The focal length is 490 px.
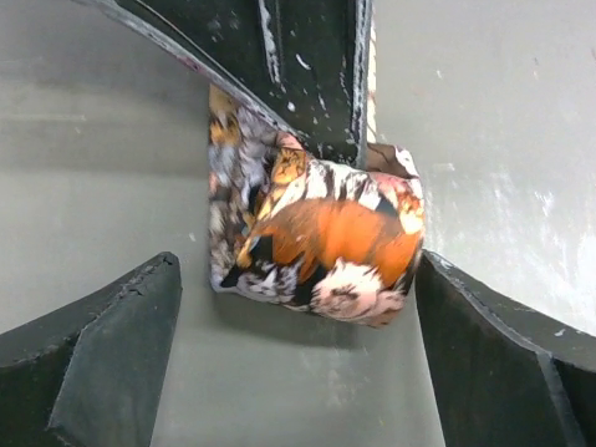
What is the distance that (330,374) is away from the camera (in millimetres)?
148

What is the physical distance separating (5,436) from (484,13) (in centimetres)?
18.9

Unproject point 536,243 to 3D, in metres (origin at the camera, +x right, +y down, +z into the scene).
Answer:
(0.078, 0.006, 0.160)

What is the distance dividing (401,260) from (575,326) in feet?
0.234

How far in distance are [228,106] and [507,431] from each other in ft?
0.375

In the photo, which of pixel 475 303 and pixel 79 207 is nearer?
pixel 475 303

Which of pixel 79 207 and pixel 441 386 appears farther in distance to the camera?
pixel 79 207

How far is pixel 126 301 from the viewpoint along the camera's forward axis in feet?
0.345

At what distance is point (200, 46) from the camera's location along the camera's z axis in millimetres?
113

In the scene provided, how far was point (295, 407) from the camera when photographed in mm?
146

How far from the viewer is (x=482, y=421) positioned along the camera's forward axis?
0.097 m

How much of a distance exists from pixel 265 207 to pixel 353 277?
0.029m

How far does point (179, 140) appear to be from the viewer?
161mm

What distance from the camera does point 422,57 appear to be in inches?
6.78

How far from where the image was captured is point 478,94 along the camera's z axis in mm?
170

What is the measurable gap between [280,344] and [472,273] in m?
0.065

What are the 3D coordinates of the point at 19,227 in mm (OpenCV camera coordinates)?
(-89, 1, 153)

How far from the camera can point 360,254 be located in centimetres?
12.5

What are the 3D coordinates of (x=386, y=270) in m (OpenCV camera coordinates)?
(0.023, 0.012, 0.126)

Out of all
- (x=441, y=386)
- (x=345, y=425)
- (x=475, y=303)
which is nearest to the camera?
(x=475, y=303)

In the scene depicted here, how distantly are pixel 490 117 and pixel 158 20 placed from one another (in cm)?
11.7

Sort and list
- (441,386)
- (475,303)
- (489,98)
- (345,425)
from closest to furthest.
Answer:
1. (475,303)
2. (441,386)
3. (345,425)
4. (489,98)

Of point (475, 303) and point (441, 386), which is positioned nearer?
point (475, 303)
